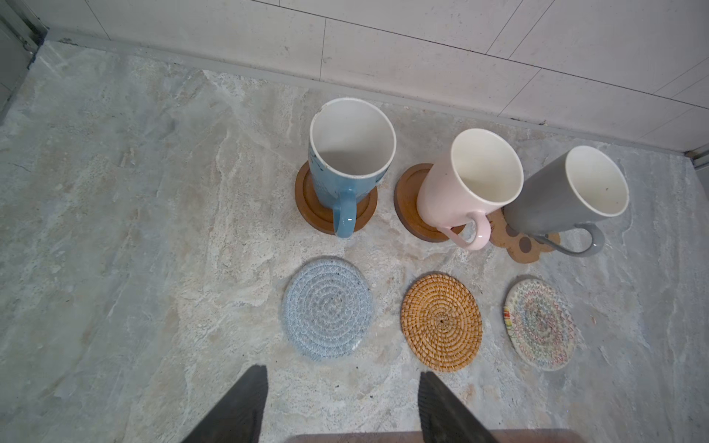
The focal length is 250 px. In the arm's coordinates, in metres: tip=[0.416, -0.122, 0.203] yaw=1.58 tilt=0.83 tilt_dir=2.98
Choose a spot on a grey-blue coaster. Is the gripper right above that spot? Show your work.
Grey-blue coaster: at (328, 297)
Going straight down, the gripper lands at: (307, 350)
Offset right in the picture ≈ 0.021 m
Offset up in the picture ≈ 0.053 m
Picture right, in the arm's axes = (cos(yaw), sin(yaw)) = (cos(1.58), sin(1.58)) = (-0.009, 1.000)
Picture up, in the arm's axes = (-sin(yaw), cos(yaw)) = (-1.000, -0.009)
Move = offset right × picture right + offset up × picture up = 0.021 × (-0.009, 1.000) + 0.053 × (-1.000, -0.009) = (-0.053, 0.021) m
Target = tip + move = (0.416, -0.122) + (-0.053, 0.021) = (0.363, -0.101) m
Distance to move = √((-0.053)² + 0.021²) = 0.057 m
Lined up (within 0.02 m)? 0.057 ≥ 0.02, so no
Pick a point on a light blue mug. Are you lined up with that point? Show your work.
Light blue mug: at (353, 137)
Going straight down, the gripper lands at: (307, 350)
Offset right in the picture ≈ 0.035 m
Offset up in the picture ≈ 0.202 m
Picture right, in the arm's axes = (cos(yaw), sin(yaw)) = (cos(1.58), sin(1.58)) = (-0.009, 1.000)
Picture up, in the arm's axes = (-sin(yaw), cos(yaw)) = (-1.000, -0.009)
Move = offset right × picture right + offset up × picture up = 0.035 × (-0.009, 1.000) + 0.202 × (-1.000, -0.009) = (-0.202, 0.033) m
Target = tip + move = (0.416, -0.122) + (-0.202, 0.033) = (0.214, -0.089) m
Distance to move = √((-0.202)² + 0.033²) = 0.205 m
Lined up (within 0.02 m)? 0.205 ≥ 0.02, so no
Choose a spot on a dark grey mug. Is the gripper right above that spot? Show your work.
Dark grey mug: at (574, 192)
Going straight down, the gripper lands at: (307, 350)
Offset right in the picture ≈ 0.267 m
Offset up in the picture ≈ 0.145 m
Picture right, in the arm's axes = (cos(yaw), sin(yaw)) = (cos(1.58), sin(1.58)) = (-0.009, 1.000)
Picture up, in the arm's axes = (-sin(yaw), cos(yaw)) = (-1.000, -0.009)
Move = offset right × picture right + offset up × picture up = 0.267 × (-0.009, 1.000) + 0.145 × (-1.000, -0.009) = (-0.147, 0.266) m
Target = tip + move = (0.416, -0.122) + (-0.147, 0.266) = (0.269, 0.144) m
Distance to move = √((-0.147)² + 0.266²) = 0.304 m
Lined up (within 0.02 m)? 0.304 ≥ 0.02, so no
